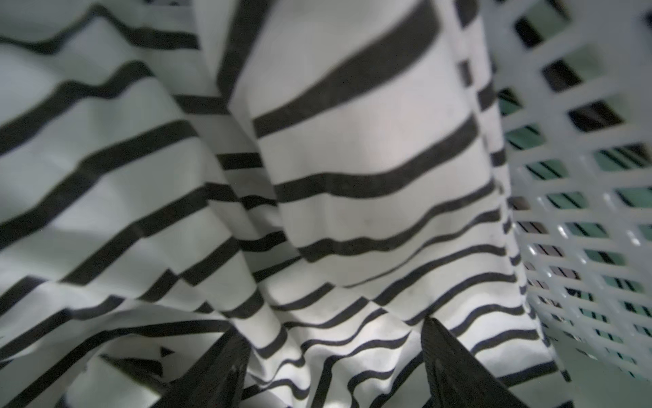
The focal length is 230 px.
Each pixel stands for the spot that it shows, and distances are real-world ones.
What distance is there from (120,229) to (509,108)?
0.113m

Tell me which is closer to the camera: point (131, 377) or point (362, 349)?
point (131, 377)

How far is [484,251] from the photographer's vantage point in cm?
7.9

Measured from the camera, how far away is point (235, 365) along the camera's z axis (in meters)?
0.074

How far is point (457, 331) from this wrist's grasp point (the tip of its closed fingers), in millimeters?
55

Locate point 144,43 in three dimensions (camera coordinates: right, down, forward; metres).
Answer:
(-0.055, -0.043, 0.067)

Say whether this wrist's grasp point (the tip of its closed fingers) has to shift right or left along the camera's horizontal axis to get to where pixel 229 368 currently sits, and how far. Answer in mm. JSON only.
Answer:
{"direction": "left", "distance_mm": 31}

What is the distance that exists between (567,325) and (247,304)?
132 mm

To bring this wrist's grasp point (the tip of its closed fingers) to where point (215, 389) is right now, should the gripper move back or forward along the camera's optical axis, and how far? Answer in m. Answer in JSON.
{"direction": "back", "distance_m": 0.031}

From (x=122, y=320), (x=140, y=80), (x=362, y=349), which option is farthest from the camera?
(x=362, y=349)

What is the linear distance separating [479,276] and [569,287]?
3.1 centimetres

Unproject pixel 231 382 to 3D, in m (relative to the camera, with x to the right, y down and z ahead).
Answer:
(-0.032, 0.054, 0.072)

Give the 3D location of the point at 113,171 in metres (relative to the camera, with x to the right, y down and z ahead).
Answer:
(-0.059, -0.007, 0.061)

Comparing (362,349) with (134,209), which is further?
(362,349)

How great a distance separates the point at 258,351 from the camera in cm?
8.5

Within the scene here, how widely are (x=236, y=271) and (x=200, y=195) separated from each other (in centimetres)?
2.6

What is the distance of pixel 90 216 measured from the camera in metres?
0.064

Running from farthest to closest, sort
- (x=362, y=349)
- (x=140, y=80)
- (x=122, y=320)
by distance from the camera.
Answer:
1. (x=362, y=349)
2. (x=122, y=320)
3. (x=140, y=80)

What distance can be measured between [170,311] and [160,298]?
1.6 cm

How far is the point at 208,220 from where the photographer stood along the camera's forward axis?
70mm

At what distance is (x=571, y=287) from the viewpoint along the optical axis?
3.27 inches

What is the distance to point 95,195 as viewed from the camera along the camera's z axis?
0.062m

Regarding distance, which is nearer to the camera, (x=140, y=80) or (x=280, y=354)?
(x=140, y=80)

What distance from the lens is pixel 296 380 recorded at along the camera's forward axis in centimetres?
9.9

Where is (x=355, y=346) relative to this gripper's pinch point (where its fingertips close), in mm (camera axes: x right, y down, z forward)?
(11, 15, 16)

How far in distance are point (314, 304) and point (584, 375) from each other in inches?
4.86

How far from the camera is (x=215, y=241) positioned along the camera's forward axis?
0.233 feet
